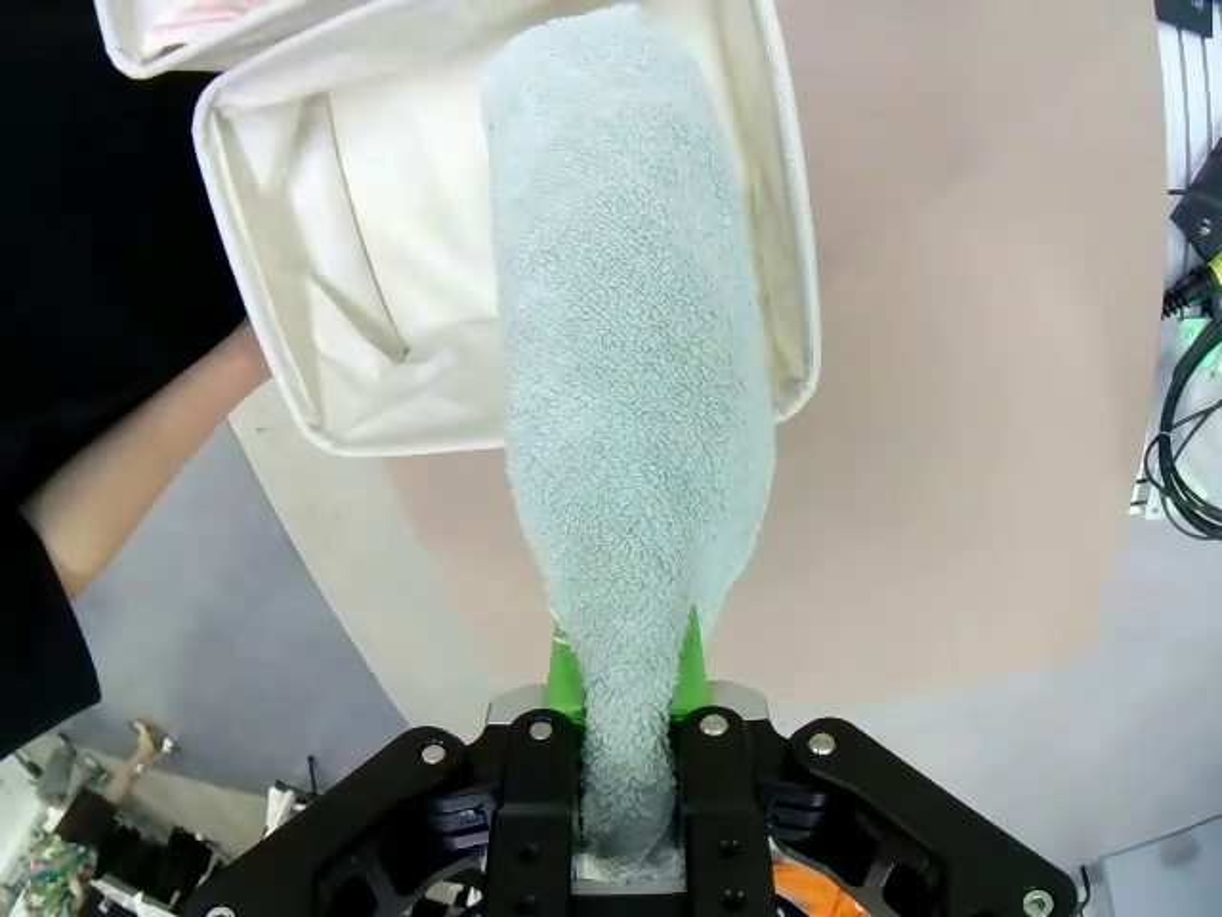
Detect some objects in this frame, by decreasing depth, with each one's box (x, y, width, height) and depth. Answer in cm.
- black cable: [1142, 319, 80, 222], 45.1 cm
- white fabric storage bin: [195, 0, 624, 457], 38.5 cm

